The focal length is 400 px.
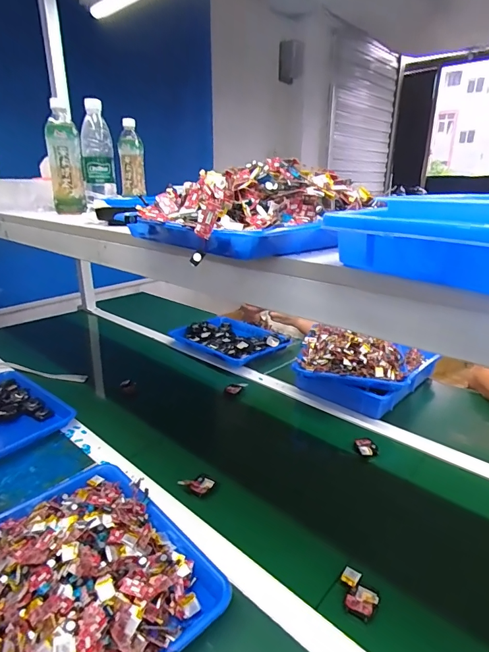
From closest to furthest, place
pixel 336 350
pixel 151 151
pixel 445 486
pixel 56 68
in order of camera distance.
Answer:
pixel 445 486 → pixel 336 350 → pixel 56 68 → pixel 151 151

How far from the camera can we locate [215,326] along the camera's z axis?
1243 millimetres

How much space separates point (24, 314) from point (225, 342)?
1324 mm

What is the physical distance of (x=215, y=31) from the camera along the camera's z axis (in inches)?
80.16

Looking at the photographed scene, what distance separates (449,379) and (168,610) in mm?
2172

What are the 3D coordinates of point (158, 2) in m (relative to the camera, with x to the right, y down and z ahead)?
(-0.330, -1.240, 1.525)

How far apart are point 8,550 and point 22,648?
0.431 feet

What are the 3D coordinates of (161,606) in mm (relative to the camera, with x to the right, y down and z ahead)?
(-95, 322, 455)

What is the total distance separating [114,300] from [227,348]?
2.286ft

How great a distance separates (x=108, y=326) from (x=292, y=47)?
6.884 feet

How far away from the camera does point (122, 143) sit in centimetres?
95.1

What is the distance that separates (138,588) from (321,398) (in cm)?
56.0

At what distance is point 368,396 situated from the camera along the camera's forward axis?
32.00 inches

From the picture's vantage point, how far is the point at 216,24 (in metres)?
2.03

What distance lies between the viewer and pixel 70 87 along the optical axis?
4.127ft

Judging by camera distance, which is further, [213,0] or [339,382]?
[213,0]

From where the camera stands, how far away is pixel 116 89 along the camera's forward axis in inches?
55.81

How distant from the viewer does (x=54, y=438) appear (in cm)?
78.6

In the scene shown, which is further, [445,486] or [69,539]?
[445,486]

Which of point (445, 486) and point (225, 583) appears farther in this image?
point (445, 486)

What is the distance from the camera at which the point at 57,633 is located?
15.95 inches

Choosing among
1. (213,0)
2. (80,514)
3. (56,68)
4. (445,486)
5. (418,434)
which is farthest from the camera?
(213,0)

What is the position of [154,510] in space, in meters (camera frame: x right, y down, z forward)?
(-0.131, 0.270, 0.580)
